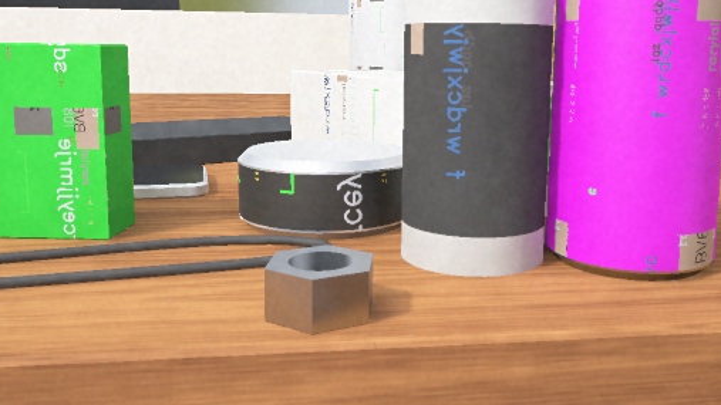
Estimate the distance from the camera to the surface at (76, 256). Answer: 11.4 in
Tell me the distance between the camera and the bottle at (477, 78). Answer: 9.8 in
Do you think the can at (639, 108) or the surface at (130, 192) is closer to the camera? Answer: the can at (639, 108)
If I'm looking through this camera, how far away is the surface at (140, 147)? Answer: 19.0 in
